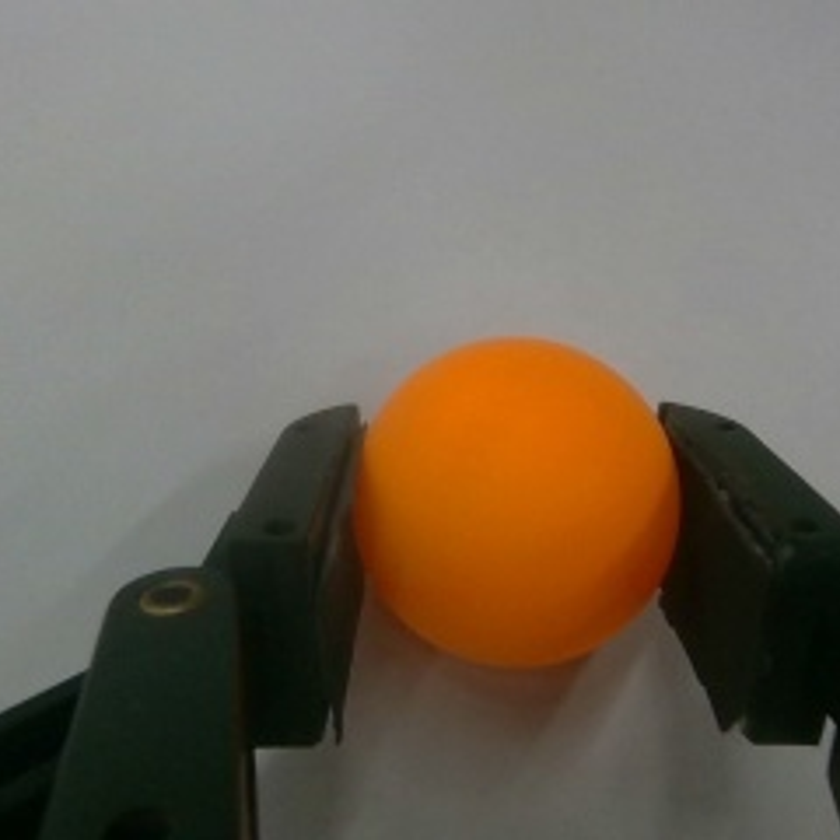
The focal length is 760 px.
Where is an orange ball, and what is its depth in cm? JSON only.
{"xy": [519, 488], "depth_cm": 6.6}
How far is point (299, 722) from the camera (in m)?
0.07
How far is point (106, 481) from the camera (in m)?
0.11
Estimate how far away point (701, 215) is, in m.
0.16
